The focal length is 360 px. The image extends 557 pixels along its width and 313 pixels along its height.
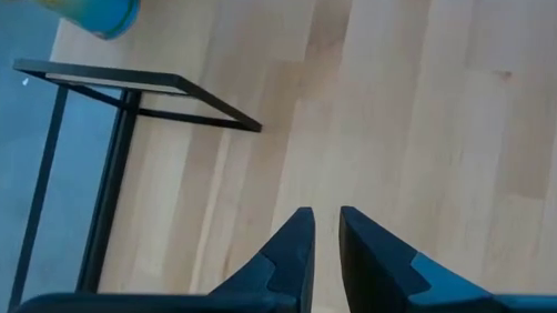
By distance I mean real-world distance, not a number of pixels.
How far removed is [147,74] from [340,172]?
0.766ft

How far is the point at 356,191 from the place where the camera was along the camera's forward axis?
1.355 feet

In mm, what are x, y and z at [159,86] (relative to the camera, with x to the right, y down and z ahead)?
(-102, -60, 311)

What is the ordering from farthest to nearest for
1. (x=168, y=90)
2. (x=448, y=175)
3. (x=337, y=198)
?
(x=337, y=198) → (x=448, y=175) → (x=168, y=90)

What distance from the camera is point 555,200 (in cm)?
34.5

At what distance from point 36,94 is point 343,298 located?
6.493 ft

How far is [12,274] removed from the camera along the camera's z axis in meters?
1.699

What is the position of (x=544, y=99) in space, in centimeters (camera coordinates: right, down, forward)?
(27.5, -5.9, 36.1)

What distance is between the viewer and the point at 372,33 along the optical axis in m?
0.434

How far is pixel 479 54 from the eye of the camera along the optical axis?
15.28 inches

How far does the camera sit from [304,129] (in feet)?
1.463

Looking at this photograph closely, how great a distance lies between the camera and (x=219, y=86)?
1.629 ft

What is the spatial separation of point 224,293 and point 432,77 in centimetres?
40.5

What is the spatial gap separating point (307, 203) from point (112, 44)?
274mm

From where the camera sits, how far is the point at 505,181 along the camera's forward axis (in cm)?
36.2

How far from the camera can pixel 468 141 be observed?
1.245 ft

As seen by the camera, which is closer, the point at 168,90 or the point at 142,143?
the point at 168,90

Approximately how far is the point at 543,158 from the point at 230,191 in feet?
1.160

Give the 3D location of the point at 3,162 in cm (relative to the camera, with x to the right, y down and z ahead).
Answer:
(-137.9, 3.1, 183.1)

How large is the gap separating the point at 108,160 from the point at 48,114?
1.547 m

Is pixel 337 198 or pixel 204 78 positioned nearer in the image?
pixel 204 78

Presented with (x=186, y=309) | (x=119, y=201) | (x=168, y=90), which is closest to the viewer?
(x=186, y=309)

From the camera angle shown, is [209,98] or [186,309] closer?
[186,309]
